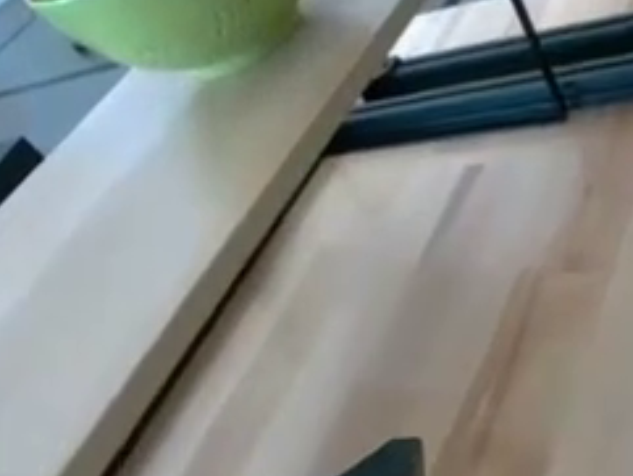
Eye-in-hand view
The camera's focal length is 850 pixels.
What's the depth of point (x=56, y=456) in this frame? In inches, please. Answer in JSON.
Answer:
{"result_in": 11.1}
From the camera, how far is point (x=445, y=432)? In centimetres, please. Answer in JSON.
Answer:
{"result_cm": 39.9}
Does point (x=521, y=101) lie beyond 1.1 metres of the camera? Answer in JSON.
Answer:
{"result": false}
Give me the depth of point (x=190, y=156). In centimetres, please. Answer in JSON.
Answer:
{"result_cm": 40.3}
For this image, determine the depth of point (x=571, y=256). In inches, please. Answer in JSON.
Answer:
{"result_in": 17.4}
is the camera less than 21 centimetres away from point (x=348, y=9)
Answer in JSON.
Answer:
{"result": false}
